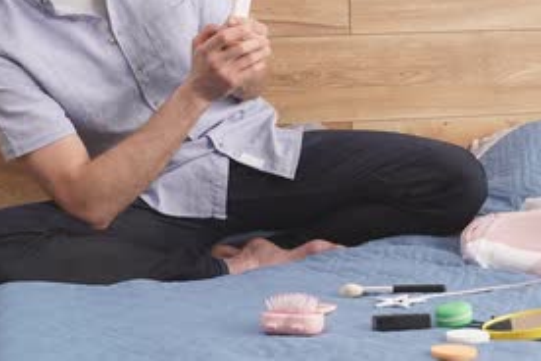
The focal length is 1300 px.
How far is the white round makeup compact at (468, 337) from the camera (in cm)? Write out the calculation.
Edge pixels: (445, 336), (490, 336)
Real span ~ 5.0 cm
Span in the image = 490 - 445 = 45 px
Depth = focal length * real span / span in the image = 1300 * 5.0 / 45 = 144.4 cm
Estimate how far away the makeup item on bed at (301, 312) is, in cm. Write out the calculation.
Edge pixels: (264, 306), (335, 308)
Real span ~ 8.2 cm
Span in the image = sqrt((335 - 264)**2 + (308 - 306)**2) = 71 px
Depth = focal length * real span / span in the image = 1300 * 8.2 / 71 = 150.1 cm
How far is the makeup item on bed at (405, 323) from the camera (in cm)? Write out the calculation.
Edge pixels: (370, 323), (432, 321)
Real span ~ 7.2 cm
Span in the image = sqrt((432 - 370)**2 + (323 - 321)**2) = 62 px
Depth = focal length * real span / span in the image = 1300 * 7.2 / 62 = 151.0 cm
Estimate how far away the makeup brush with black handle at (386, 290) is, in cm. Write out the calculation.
Edge pixels: (339, 290), (446, 290)
Real span ~ 14.1 cm
Span in the image = 446 - 339 = 107 px
Depth = focal length * real span / span in the image = 1300 * 14.1 / 107 = 171.3 cm
